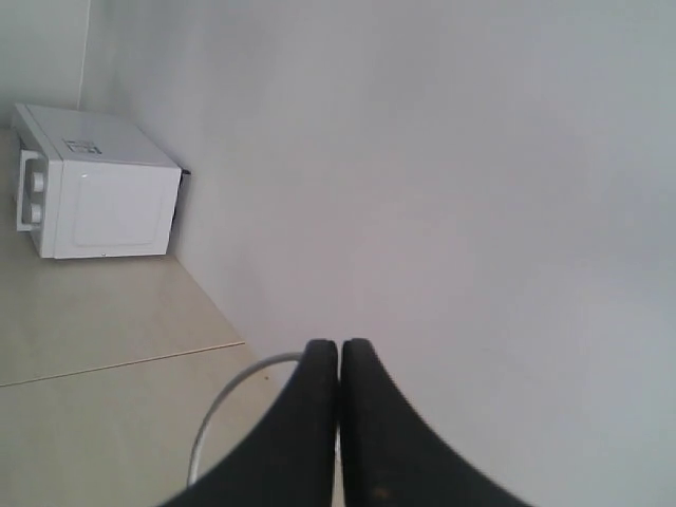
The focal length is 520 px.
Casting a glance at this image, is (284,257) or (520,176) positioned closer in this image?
(520,176)

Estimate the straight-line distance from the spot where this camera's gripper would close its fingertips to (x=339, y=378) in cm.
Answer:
1.9

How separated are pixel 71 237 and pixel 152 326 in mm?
311

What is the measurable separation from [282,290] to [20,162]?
685mm

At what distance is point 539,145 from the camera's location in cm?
59.7

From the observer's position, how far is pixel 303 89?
92.9 centimetres

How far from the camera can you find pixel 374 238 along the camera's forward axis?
80.8cm

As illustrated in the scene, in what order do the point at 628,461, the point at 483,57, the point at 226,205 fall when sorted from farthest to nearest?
the point at 226,205
the point at 483,57
the point at 628,461

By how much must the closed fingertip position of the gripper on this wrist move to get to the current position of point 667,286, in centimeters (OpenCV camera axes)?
(31.7, 1.8, 38.6)

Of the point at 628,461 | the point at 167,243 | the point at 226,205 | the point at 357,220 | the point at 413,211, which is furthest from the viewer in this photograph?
the point at 167,243

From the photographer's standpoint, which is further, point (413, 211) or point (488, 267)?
point (413, 211)

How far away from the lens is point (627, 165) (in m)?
0.527

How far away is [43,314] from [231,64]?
62.9 centimetres

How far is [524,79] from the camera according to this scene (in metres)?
0.606

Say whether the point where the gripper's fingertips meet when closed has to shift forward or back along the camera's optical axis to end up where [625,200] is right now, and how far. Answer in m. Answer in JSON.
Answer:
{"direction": "forward", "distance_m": 0.410}

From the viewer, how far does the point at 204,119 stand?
1.225 metres

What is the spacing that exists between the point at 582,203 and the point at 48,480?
0.774 metres

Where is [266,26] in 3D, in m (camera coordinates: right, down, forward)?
(-0.133, -0.396, 1.006)

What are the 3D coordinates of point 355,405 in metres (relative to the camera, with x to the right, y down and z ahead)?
(0.003, 0.030, 0.090)

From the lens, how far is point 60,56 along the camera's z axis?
6.025 ft

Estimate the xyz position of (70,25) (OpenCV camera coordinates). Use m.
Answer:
(-0.914, -0.713, 1.808)

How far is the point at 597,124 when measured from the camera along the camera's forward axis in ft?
1.798

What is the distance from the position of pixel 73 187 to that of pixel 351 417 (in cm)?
121.2

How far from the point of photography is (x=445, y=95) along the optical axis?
2.272 feet

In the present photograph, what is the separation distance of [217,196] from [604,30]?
0.866 metres

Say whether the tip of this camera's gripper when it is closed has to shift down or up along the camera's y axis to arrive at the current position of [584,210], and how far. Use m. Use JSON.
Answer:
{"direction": "up", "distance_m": 0.058}

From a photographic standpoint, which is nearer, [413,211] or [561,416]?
[561,416]
